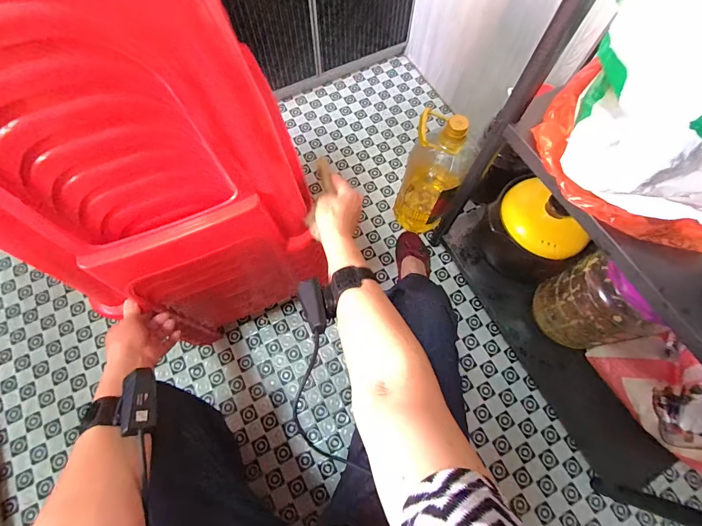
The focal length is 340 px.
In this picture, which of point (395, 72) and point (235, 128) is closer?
point (235, 128)

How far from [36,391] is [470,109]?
1385mm

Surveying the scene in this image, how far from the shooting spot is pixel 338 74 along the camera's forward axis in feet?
3.748

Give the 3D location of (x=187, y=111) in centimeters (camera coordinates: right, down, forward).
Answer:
(-15.4, -14.3, 31.6)

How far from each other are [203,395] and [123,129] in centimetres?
67.5

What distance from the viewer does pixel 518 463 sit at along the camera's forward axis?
77.3 centimetres

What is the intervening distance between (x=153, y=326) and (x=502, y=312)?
0.751 metres

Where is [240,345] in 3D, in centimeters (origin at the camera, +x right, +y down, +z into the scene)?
(-27.9, 20.9, 85.1)

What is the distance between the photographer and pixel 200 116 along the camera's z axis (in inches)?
12.93

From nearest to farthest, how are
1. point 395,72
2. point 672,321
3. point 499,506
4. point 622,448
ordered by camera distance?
point 499,506 < point 672,321 < point 622,448 < point 395,72

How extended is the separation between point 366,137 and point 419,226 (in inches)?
13.94

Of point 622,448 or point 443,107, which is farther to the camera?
point 443,107

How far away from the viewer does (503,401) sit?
2.668ft

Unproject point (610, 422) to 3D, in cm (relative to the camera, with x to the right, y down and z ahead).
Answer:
(56.4, 34.7, 73.1)

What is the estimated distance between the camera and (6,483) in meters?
0.739

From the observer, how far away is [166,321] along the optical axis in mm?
570

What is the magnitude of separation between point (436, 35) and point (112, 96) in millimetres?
1041

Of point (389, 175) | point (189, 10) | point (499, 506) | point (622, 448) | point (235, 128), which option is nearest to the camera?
point (499, 506)

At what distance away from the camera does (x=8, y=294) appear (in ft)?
2.943

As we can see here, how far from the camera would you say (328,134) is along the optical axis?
1085mm

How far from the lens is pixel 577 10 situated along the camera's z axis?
361 mm

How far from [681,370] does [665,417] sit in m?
0.096

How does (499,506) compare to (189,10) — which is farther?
(189,10)
